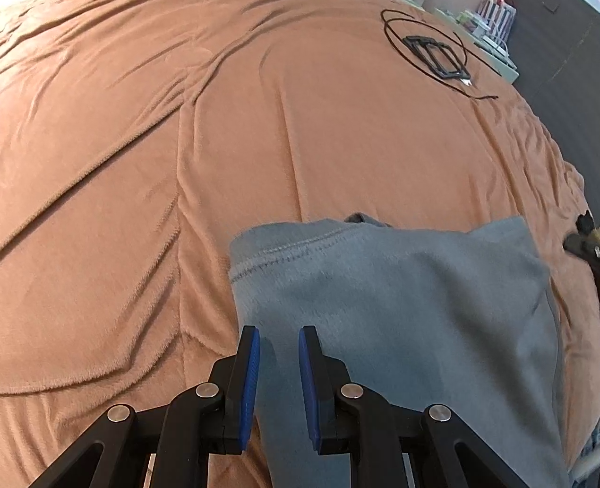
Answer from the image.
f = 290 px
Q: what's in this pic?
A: A grey piece of fabric, possibly a garment, lies on a wrinkled orange-brown blanket in front of a black two-fingered gripper.
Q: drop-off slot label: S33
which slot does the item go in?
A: It goes in slot S33.
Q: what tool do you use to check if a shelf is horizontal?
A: A spirit level
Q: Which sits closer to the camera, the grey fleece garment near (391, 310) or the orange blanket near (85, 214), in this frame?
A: grey fleece garment
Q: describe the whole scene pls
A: A wrinkled orange-brown blanket fills most of the view, with a folded grey cloth lying on it at the lower right. Two black gripper fingers with blue inner edges reach in from the bottom. A black cord and a small dark object sit near the top right, by a few items at the blanket's edge.
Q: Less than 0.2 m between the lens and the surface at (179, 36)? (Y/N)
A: N.
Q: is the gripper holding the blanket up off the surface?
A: No, the blanket is lying flat with nothing lifting it.
